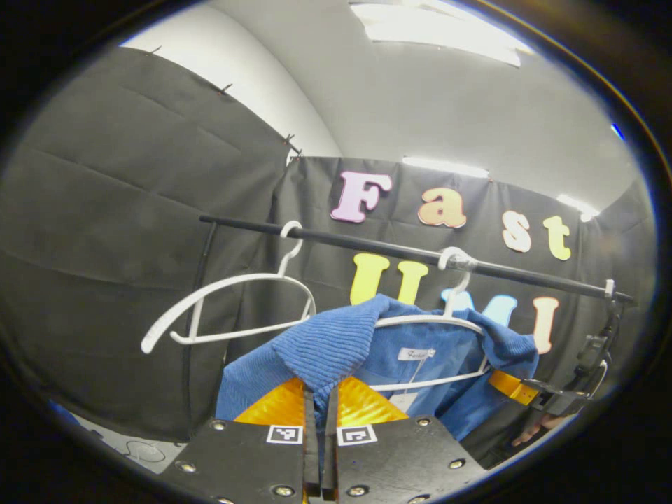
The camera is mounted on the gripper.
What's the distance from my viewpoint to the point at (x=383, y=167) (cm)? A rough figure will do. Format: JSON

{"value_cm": 121}

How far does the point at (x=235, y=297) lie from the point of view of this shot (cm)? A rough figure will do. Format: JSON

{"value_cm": 97}

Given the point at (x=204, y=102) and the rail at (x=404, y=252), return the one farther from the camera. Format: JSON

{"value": "point at (x=204, y=102)"}

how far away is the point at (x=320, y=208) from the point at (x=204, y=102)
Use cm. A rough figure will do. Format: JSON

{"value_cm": 98}

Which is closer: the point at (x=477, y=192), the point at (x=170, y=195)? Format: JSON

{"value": "point at (x=170, y=195)"}

